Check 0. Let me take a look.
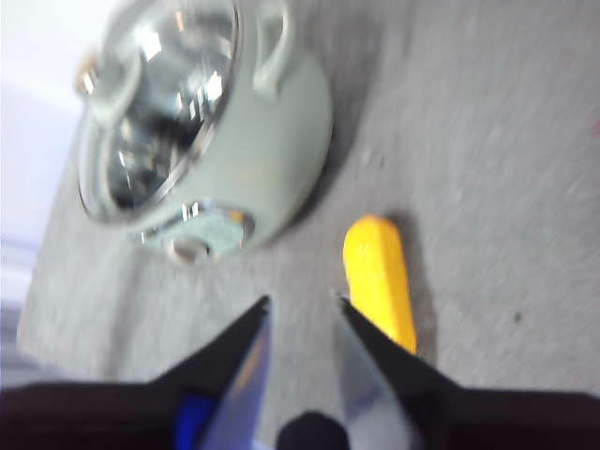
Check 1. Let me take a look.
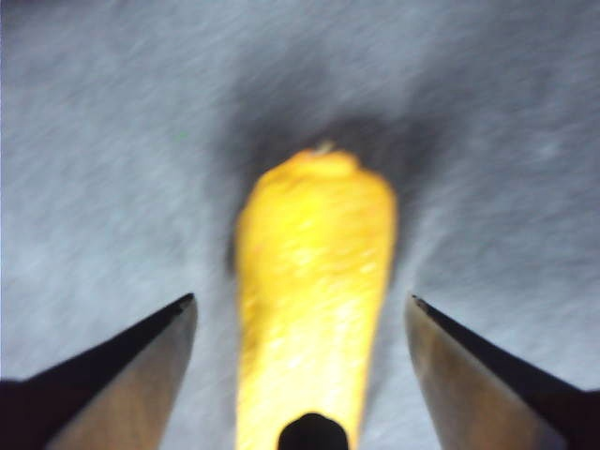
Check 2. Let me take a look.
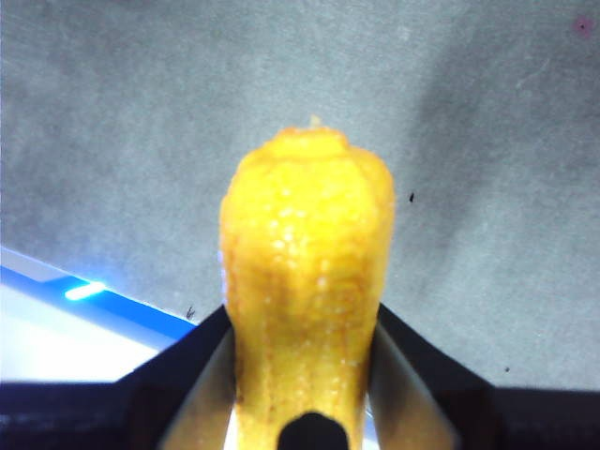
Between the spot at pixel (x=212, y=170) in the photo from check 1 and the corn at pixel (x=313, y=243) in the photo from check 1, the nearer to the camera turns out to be the corn at pixel (x=313, y=243) in the photo from check 1.
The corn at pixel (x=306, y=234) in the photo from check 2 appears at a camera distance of 9 cm.
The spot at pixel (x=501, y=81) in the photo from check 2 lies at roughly 25 cm from the camera.
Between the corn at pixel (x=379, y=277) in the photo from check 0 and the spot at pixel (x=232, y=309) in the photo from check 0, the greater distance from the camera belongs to the spot at pixel (x=232, y=309) in the photo from check 0.
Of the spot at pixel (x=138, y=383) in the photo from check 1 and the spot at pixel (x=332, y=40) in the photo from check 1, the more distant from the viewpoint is the spot at pixel (x=332, y=40) in the photo from check 1.
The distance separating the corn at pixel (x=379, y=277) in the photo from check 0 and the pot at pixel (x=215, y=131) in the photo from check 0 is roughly 16 cm.
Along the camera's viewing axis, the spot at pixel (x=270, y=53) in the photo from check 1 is 13 cm out.
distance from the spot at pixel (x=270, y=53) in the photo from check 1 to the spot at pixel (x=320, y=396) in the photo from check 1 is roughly 10 cm
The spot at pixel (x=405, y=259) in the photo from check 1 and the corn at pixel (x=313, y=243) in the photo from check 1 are 5 cm apart.
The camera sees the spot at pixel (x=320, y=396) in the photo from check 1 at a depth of 12 cm.
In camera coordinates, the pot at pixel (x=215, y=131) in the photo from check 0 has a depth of 31 cm.
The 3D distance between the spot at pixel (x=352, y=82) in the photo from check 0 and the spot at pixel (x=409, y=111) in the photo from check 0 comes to 8 cm.
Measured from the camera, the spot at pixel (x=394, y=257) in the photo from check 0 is 31 cm away.
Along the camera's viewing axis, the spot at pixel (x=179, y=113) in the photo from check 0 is 45 cm out.
